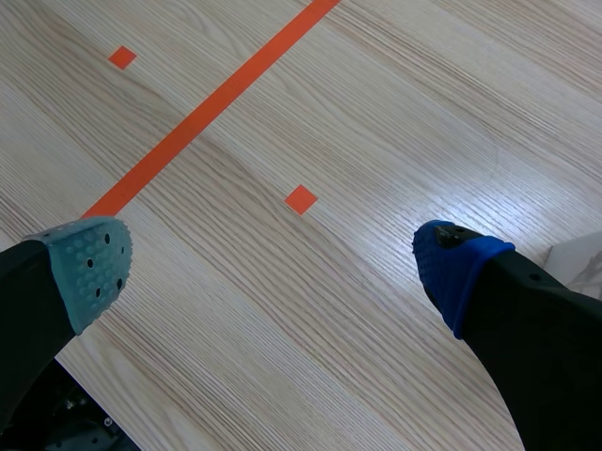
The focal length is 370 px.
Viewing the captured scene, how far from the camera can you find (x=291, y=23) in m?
0.352

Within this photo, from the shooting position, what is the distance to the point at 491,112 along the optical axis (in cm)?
32.9

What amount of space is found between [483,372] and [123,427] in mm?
259

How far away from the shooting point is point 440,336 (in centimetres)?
27.5

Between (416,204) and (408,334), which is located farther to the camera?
(416,204)

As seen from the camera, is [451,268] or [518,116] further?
[518,116]

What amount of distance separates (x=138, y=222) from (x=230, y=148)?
0.096m

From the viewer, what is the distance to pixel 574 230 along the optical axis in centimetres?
30.0

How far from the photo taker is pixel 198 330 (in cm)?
27.3

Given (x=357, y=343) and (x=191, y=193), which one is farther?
(x=191, y=193)

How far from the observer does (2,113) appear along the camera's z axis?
1.046 ft

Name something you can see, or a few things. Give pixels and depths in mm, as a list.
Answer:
- white card (581, 258): 260 mm

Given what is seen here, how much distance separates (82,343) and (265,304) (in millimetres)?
137

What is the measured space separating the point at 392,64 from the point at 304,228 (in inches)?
7.05

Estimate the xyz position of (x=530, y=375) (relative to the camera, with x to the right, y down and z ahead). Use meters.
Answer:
(0.045, 0.031, 0.073)

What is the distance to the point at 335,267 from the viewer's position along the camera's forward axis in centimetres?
28.8

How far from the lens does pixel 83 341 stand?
0.268 meters

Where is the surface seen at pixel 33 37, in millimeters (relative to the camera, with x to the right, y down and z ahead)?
(-257, -176, 341)
